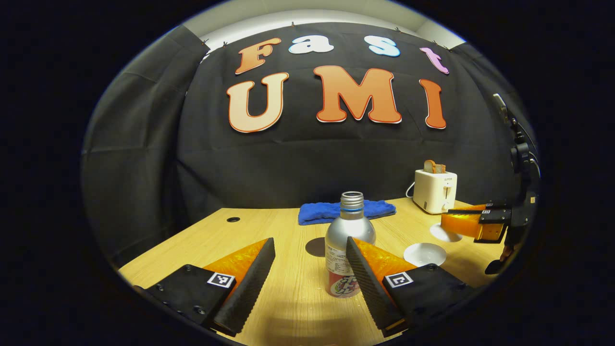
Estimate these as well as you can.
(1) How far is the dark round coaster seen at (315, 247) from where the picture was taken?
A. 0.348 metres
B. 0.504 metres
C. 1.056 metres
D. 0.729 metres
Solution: A.
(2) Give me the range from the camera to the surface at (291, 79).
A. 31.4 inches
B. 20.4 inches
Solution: B.
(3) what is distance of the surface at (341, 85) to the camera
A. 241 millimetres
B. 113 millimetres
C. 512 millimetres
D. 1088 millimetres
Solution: C.
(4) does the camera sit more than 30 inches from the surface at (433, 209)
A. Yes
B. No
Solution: B.
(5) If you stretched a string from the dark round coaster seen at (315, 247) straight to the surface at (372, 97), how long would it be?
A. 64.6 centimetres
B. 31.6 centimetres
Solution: A.
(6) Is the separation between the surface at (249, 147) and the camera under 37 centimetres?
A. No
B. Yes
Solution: A.
